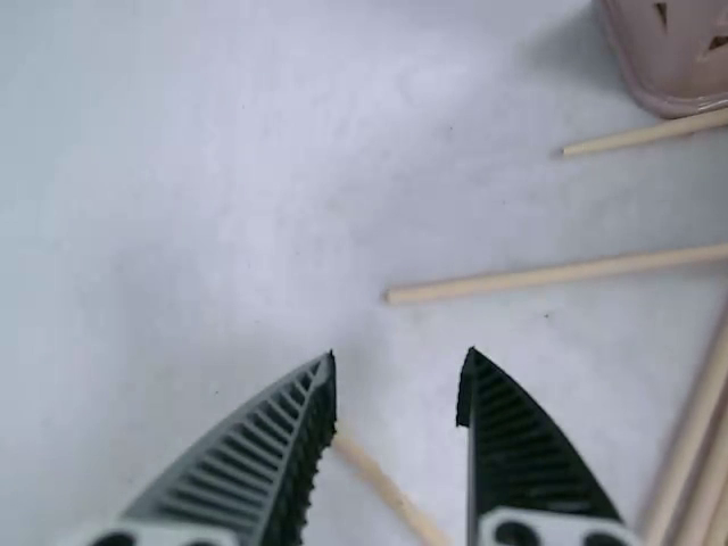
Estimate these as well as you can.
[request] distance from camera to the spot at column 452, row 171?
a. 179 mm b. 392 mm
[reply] a.
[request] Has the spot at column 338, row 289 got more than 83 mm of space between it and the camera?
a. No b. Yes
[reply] b.
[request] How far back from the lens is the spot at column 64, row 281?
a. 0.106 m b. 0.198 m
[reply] b.
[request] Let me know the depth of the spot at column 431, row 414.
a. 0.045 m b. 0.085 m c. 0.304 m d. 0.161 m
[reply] d.
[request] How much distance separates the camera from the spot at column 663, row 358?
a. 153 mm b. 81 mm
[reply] a.
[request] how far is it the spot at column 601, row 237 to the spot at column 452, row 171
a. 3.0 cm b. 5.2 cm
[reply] b.
